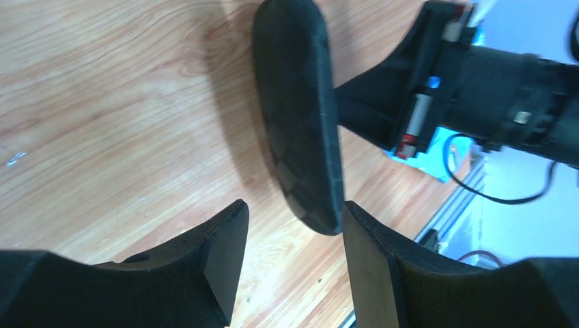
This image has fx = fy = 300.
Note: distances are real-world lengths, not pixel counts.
From the spot at 446,140 to the spot at 552,37 it is 0.22 m.
In camera coordinates, the spot at 138,264 has a depth of 0.07 m.
The spot at 141,77 and the spot at 446,140 differ in depth, and the closer of them is the spot at 141,77.
Between the spot at 382,215 and the spot at 311,301, the object deeper in the scene is the spot at 382,215.
Of the spot at 17,193 and the spot at 552,37, the more remote from the camera is the spot at 552,37.
